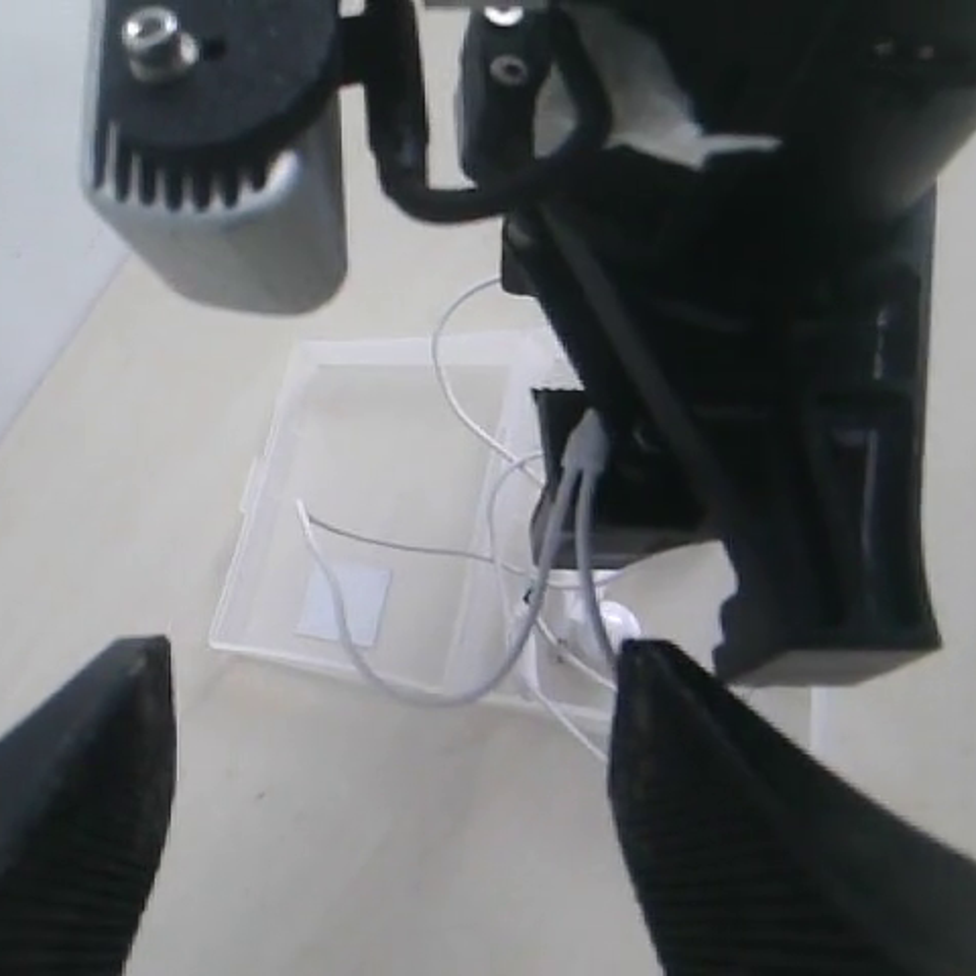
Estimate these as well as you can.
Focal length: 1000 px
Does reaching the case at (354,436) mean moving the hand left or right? The answer is left.
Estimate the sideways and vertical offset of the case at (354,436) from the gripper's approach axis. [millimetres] It's 14mm left and 48mm down in the gripper's frame.
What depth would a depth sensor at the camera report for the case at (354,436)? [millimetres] Roughly 347mm.
